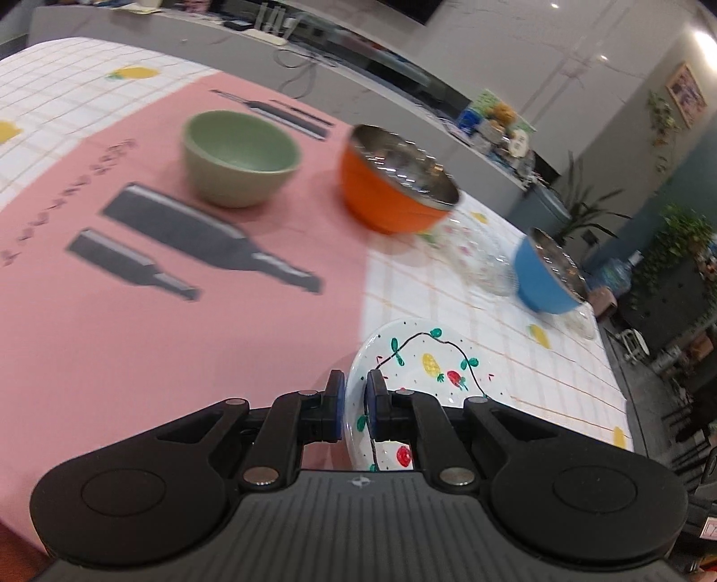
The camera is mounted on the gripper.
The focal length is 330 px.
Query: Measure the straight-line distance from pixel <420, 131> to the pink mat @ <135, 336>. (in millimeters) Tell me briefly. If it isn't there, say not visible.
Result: Roughly 1513 mm.
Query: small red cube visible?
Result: Nope
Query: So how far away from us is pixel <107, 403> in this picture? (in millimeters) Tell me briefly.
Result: 125 mm.
